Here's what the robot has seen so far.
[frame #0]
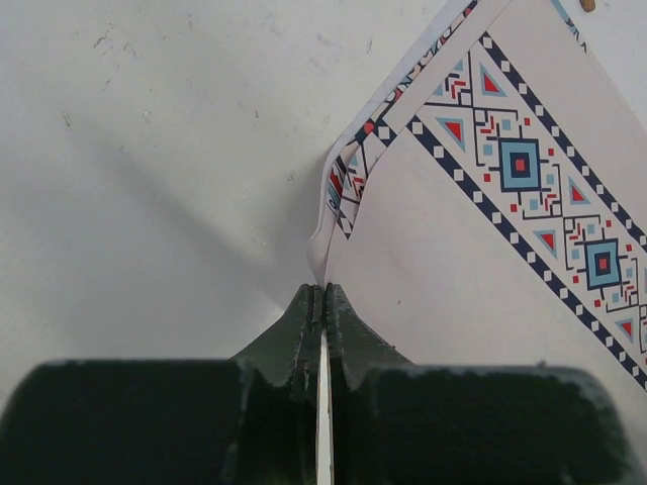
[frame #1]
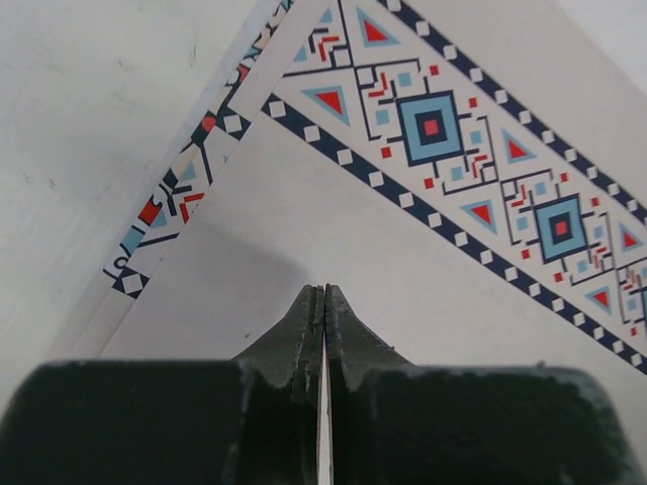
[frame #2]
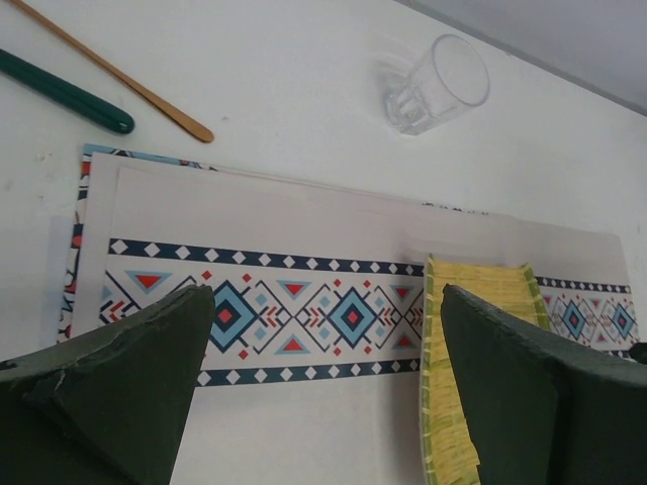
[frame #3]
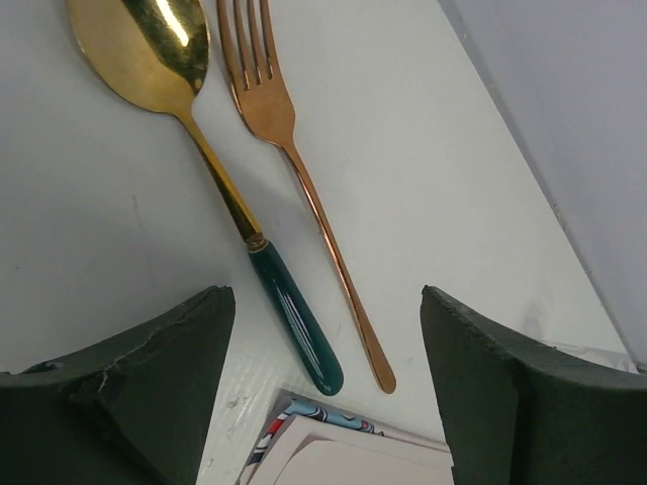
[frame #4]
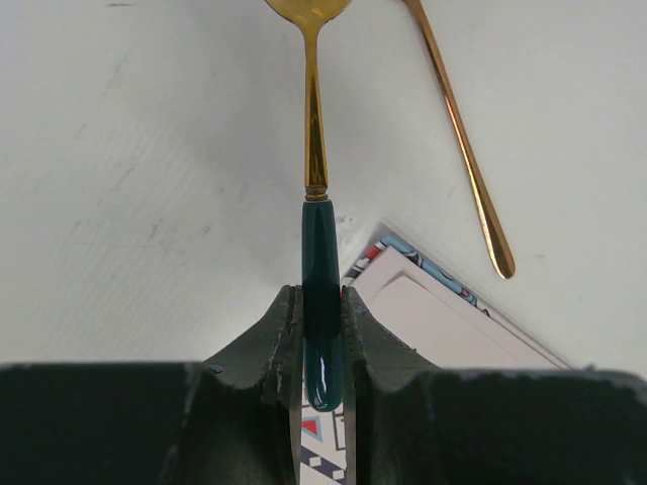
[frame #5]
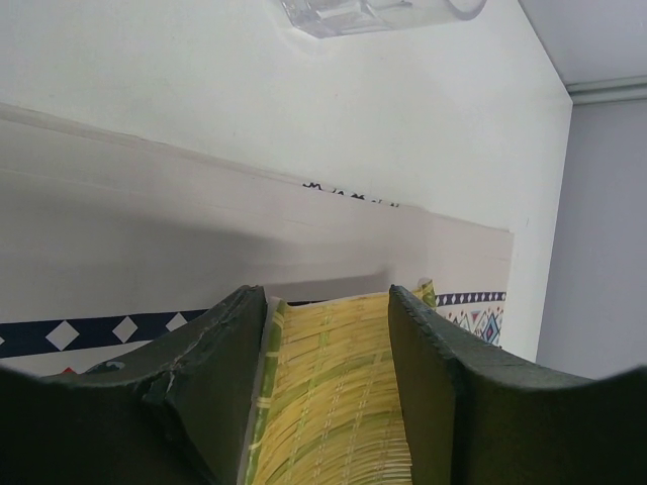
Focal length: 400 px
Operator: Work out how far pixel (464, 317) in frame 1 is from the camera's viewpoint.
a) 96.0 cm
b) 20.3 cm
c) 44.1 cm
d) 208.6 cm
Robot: b)
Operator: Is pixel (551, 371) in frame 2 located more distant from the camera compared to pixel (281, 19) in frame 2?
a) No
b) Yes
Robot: a)
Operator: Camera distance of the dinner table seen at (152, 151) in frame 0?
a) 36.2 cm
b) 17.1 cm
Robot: b)
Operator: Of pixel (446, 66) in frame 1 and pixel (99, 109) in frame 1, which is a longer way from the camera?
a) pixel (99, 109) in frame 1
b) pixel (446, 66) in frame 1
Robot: b)
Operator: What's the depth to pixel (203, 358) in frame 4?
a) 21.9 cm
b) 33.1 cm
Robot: a)
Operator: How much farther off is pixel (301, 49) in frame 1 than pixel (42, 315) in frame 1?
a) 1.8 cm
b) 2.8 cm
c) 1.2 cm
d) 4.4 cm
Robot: b)
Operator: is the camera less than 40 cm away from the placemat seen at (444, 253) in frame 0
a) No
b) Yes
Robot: b)
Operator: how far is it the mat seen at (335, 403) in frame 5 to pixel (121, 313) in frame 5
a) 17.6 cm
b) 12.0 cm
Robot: b)
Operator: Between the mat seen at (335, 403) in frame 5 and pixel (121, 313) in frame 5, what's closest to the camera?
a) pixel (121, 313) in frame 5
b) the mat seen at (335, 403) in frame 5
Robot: a)
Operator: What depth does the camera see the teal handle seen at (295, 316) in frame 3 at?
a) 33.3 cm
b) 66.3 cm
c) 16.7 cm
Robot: c)
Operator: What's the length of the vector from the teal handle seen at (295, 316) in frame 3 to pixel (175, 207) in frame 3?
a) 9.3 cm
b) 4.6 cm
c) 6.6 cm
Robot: c)
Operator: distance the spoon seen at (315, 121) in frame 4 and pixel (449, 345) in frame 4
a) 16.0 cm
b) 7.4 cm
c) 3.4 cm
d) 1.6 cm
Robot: a)
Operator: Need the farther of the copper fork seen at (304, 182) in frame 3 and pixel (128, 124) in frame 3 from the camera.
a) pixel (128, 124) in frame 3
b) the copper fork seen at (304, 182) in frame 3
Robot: b)
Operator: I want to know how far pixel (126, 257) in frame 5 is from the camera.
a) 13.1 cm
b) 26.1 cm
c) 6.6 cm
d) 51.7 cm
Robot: a)
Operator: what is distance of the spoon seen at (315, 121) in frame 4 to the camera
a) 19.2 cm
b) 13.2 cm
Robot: b)
